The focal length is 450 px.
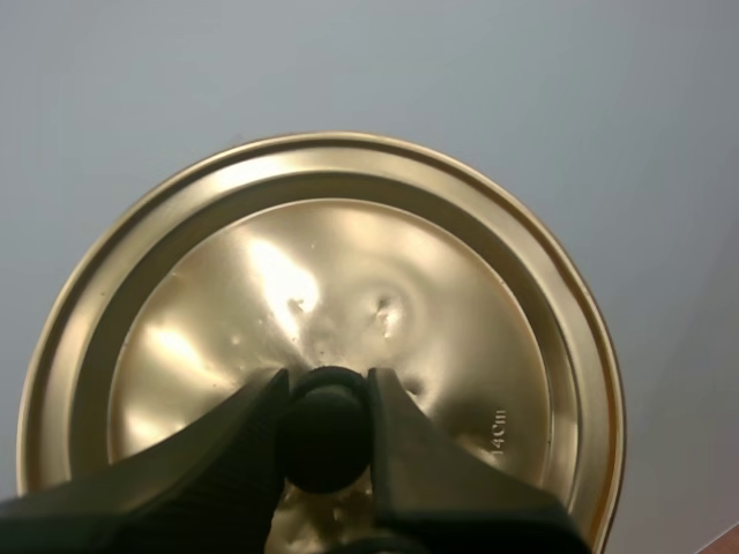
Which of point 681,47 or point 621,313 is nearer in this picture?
point 681,47

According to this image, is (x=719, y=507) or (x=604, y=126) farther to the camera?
(x=719, y=507)

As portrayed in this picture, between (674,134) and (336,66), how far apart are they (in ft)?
0.84

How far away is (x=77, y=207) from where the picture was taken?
313 millimetres

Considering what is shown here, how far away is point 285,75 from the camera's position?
0.31m

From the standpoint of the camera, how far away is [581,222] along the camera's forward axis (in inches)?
13.41

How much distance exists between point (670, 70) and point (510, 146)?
5.02 inches

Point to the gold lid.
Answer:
(348, 266)

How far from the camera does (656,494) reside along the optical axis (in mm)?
450

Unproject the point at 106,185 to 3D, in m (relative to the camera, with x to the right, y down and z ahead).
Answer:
(-0.189, -0.063, 0.311)

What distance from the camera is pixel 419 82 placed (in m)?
0.31

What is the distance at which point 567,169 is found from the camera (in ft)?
1.07

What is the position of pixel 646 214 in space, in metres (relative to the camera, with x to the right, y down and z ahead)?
(0.210, -0.048, 0.349)

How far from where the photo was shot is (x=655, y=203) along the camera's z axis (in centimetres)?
34.8

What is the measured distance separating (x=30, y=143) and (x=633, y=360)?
1.632 ft

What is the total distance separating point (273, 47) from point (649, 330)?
1.232ft

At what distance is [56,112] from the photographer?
0.986 feet

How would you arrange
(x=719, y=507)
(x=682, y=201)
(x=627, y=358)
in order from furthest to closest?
(x=719, y=507)
(x=627, y=358)
(x=682, y=201)
